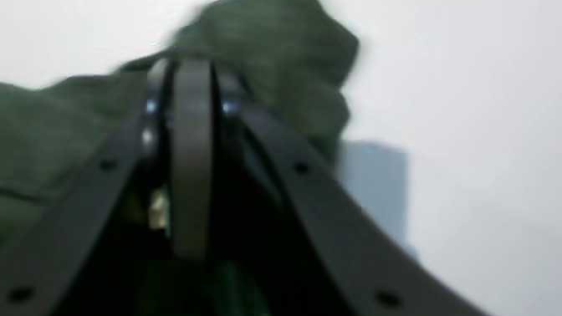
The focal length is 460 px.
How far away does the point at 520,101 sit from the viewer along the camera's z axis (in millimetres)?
139

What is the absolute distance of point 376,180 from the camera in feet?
0.46

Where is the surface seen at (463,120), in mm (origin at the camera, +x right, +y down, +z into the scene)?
(50, -11, 140)

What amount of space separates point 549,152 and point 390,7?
60mm

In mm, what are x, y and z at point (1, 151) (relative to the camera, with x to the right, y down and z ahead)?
(-82, -2, 123)

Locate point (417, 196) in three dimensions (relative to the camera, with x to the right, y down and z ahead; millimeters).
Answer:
(38, 11, 143)

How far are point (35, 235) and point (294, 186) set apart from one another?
0.04 m

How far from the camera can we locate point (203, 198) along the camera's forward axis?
0.304 ft

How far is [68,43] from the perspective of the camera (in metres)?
0.13

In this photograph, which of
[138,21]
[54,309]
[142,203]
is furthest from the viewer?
[138,21]

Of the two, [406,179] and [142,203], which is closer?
[142,203]

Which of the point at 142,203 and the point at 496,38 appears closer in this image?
the point at 142,203

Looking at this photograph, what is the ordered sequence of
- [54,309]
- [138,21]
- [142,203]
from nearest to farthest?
[54,309] → [142,203] → [138,21]

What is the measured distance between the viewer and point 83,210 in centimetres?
6.9

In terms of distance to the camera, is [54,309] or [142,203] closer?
[54,309]

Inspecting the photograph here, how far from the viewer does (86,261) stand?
2.37 inches

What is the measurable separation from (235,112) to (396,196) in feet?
0.22

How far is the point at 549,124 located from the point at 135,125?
0.11 metres

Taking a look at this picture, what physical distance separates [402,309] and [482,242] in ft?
0.31

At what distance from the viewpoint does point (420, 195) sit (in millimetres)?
142

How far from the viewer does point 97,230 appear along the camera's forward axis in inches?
2.59

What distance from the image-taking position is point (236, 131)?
94 millimetres

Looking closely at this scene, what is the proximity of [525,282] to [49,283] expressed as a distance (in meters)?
0.14
